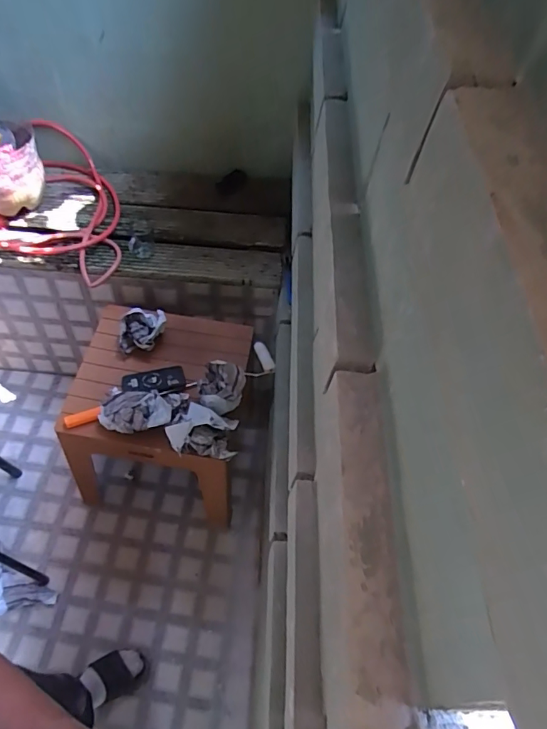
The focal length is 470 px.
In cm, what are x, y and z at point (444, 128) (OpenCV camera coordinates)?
(9.8, -13.7, 31.9)

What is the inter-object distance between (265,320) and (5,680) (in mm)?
1274

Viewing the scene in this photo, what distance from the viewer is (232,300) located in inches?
59.05

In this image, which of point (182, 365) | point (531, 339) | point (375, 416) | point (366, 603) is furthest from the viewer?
point (182, 365)

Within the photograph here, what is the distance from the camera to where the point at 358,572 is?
400 mm

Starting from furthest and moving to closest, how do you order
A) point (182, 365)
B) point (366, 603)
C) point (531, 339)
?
point (182, 365)
point (366, 603)
point (531, 339)

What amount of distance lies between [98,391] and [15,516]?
585 mm

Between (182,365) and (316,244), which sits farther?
(182,365)

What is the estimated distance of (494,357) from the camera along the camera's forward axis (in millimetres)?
215

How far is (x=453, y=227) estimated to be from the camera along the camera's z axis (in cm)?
27.7

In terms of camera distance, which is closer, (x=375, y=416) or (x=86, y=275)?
(x=375, y=416)

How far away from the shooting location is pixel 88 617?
126.7cm

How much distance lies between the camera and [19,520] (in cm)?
140.2

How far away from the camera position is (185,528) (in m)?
1.481

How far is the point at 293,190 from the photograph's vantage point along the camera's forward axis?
1399mm

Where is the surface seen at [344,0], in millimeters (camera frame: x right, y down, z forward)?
(125, -705, 1063)

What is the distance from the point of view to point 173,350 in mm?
1333

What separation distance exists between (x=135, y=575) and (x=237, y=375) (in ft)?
2.407

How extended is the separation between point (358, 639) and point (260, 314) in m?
1.226

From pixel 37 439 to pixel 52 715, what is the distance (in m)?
1.359

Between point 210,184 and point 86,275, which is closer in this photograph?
point 86,275

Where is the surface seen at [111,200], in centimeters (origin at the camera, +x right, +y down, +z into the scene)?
(-52.8, -50.6, 153.9)

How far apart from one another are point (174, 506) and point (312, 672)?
101.0cm
